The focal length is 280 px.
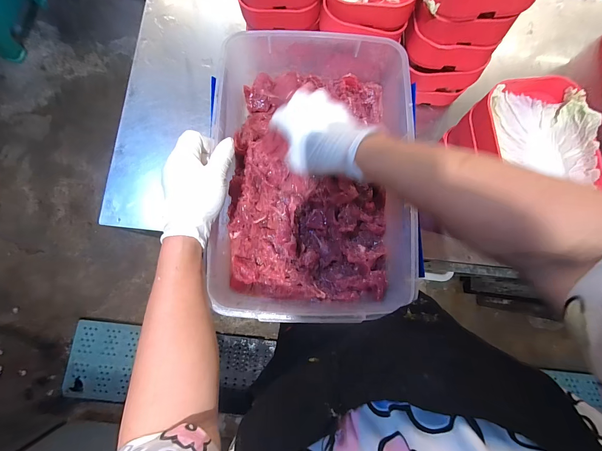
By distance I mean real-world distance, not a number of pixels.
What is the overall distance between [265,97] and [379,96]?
0.589ft

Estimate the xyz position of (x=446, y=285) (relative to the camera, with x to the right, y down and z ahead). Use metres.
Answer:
(0.673, 0.277, 1.281)

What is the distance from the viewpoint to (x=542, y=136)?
347mm

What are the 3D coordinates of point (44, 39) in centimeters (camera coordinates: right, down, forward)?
(-124.4, -90.1, 133.8)

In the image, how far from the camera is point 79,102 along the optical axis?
126.5cm

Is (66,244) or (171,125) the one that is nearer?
(171,125)

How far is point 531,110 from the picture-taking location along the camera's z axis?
359mm

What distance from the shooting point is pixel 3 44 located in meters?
1.254

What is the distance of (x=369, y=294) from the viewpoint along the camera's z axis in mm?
393

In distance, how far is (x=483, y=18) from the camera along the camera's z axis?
338mm

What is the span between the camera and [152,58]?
0.490 metres

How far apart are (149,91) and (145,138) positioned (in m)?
0.085

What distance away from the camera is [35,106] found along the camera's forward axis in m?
1.313

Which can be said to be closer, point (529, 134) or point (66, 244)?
point (529, 134)

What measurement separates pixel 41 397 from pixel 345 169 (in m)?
1.544

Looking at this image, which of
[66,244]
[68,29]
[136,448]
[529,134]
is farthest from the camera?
[68,29]

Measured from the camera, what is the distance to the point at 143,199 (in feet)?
1.512

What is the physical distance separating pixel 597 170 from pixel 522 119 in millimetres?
102

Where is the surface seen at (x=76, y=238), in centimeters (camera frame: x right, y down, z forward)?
(-98.7, 5.7, 121.6)

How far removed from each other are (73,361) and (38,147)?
0.960 meters

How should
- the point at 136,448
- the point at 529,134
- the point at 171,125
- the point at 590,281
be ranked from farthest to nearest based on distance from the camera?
1. the point at 171,125
2. the point at 529,134
3. the point at 136,448
4. the point at 590,281

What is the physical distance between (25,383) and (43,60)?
4.729ft

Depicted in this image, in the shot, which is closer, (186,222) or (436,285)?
(186,222)
